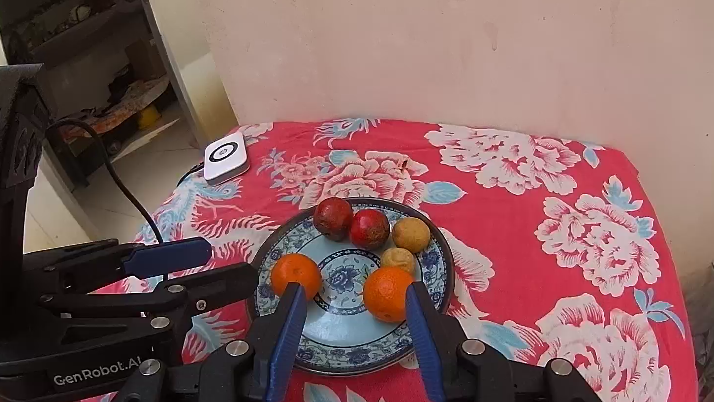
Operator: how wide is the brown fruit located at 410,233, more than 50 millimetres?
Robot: nope
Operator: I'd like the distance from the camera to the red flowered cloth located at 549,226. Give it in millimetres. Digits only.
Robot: 217
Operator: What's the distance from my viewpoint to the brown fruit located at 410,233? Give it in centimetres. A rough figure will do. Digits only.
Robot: 21
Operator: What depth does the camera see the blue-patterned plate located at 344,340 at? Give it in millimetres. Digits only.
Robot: 180
